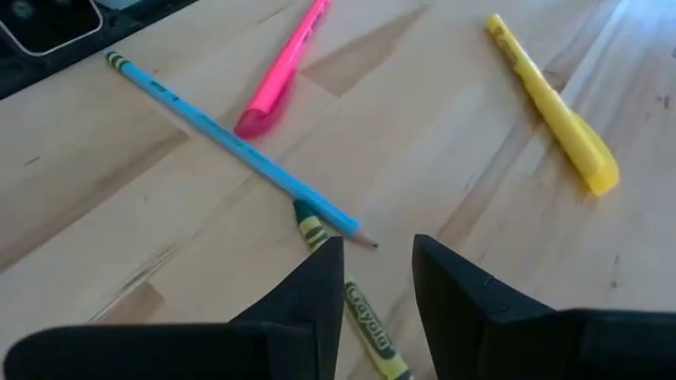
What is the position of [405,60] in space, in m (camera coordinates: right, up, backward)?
(0.038, 0.083, -0.212)

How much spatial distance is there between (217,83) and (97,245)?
103 mm

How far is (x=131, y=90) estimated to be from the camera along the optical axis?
0.612 feet

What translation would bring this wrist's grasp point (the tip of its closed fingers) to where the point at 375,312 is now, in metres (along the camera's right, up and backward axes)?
(0.002, -0.027, -0.021)

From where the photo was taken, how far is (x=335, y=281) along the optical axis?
80mm

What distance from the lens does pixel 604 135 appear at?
0.187m

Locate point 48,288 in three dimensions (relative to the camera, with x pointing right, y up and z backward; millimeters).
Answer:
(-113, -36, -129)

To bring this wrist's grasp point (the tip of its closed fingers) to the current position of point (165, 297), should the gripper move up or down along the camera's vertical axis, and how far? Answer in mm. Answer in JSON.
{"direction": "down", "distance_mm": 21}

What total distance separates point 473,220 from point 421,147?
0.045 meters

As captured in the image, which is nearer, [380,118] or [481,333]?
[481,333]

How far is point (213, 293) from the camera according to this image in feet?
0.430

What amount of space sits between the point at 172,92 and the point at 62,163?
0.063 meters

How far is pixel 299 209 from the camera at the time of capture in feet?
0.490

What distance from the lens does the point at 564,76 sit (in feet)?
0.698

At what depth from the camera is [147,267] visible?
0.135 m

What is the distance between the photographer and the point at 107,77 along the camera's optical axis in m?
0.191

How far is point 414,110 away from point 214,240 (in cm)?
12.3

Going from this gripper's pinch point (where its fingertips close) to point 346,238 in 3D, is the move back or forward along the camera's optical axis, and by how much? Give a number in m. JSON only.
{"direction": "forward", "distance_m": 0.037}

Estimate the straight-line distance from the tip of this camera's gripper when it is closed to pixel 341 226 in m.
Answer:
0.040

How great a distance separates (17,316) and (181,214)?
6.4 centimetres

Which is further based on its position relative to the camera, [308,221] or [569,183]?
[569,183]

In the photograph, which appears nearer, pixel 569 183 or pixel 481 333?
pixel 481 333

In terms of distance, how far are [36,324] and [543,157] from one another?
0.230 m

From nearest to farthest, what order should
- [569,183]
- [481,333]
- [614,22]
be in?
[481,333], [569,183], [614,22]

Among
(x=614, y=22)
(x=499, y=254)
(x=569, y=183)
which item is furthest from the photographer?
(x=614, y=22)

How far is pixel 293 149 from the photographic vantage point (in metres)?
0.171

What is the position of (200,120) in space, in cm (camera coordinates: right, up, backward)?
(-7.4, 3.7, -17.5)
